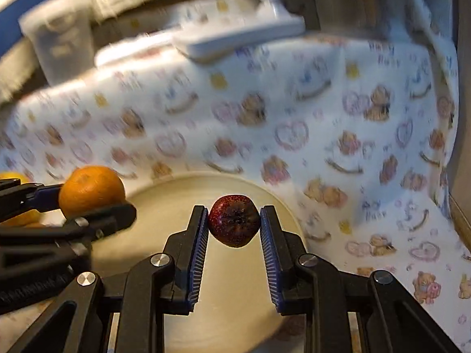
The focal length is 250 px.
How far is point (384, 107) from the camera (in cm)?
21.6
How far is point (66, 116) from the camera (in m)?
0.251
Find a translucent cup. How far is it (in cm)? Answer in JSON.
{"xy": [59, 45], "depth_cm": 22.5}
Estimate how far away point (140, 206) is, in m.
0.241
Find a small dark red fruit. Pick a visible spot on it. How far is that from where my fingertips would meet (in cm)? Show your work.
Where the fingertips would meet: pixel (235, 217), depth ~ 12.9 cm
Small dark red fruit: pixel (234, 220), depth ~ 11.0 cm
Ahead = object depth - fingertip depth = 11.0 - 12.9 = -1.9 cm
Right of the fingertips ~ -0.1 cm
Down from the fingertips ~ -0.4 cm
Total distance = sqrt(ahead**2 + right**2 + down**2) = sqrt((-1.9)**2 + (-0.1)**2 + (-0.4)**2) = 1.9 cm
